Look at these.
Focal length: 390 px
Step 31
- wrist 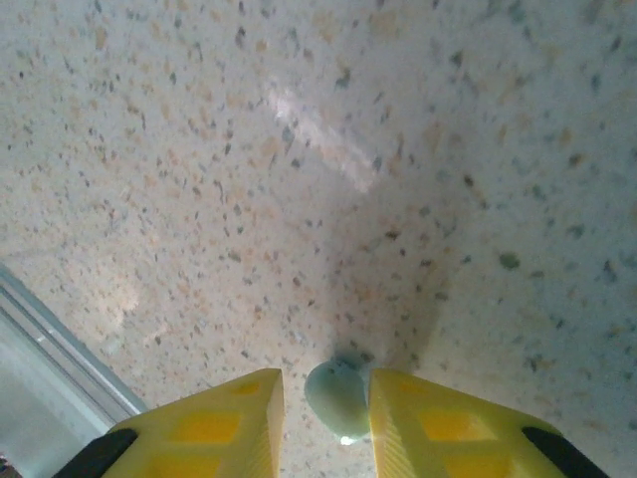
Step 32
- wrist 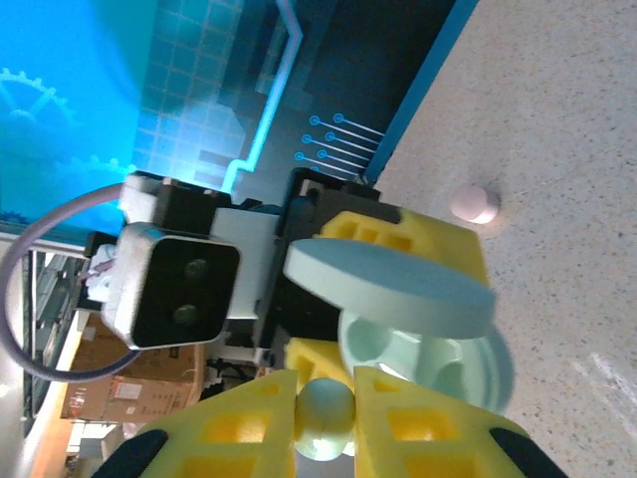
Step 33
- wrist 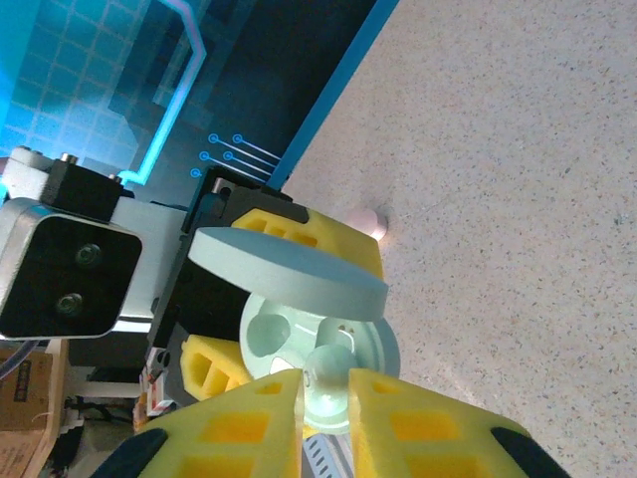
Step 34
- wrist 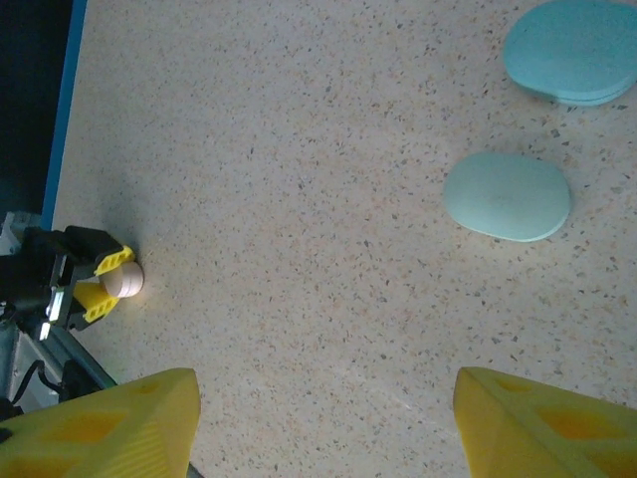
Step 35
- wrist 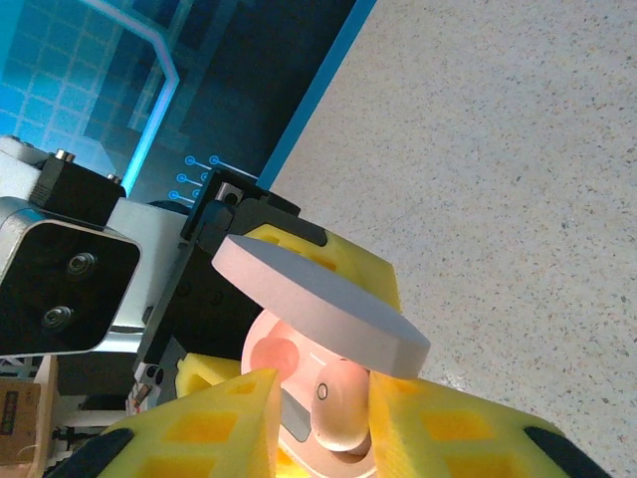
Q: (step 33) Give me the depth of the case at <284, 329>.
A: approximately 0.130 metres
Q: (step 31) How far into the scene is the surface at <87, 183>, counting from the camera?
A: approximately 0.131 metres
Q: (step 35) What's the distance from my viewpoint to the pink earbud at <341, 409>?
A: approximately 0.092 metres
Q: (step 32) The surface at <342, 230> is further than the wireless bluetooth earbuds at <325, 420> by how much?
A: approximately 0.059 metres
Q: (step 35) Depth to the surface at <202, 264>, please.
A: approximately 0.154 metres
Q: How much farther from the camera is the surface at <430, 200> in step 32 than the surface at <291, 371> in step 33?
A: 0.463 metres
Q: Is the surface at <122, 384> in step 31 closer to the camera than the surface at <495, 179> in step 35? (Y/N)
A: Y
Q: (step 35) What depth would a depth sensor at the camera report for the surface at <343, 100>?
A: approximately 0.613 metres
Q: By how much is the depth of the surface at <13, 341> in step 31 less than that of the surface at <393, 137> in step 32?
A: 0.428 metres
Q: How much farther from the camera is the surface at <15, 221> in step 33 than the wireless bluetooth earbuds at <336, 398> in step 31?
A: 0.022 metres
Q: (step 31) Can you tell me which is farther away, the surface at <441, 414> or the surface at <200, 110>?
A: the surface at <200, 110>
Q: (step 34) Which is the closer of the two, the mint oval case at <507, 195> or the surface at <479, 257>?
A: the mint oval case at <507, 195>
